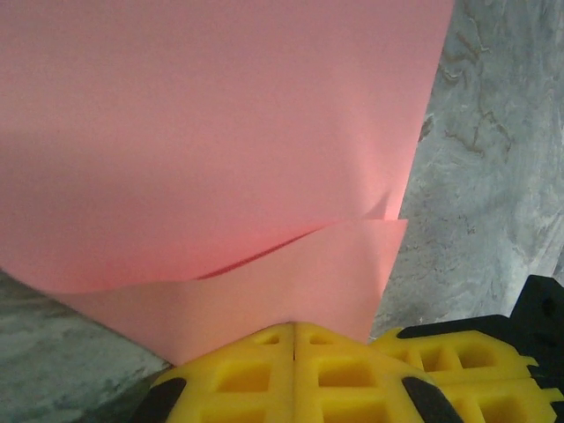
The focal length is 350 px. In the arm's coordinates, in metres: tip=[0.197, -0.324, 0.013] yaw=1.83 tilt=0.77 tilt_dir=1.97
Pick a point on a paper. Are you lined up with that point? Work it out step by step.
Paper: at (221, 132)
Spot straight below the gripper: (288, 340)
Offset right in the image ≈ -0.017 m
Offset up in the image ≈ 0.056 m
Image right, in the arm's axes = (cos(yaw), sin(yaw)) = (cos(1.83), sin(1.83)) = (-0.256, 0.967)
Image up, in the arm's axes = (-sin(yaw), cos(yaw)) = (-0.967, -0.256)
Move = offset right · image right + offset up · image up = -0.017 · (-0.256, 0.967) + 0.056 · (-0.967, -0.256) = (-0.050, -0.031) m
New position = tip + move = (0.197, -0.324) + (-0.050, -0.031) = (0.147, -0.355) m
Distance to move = √((-0.050)² + (-0.031)²) = 0.059 m
Lined up (within 0.02 m)? 0.059 ≥ 0.02, so no
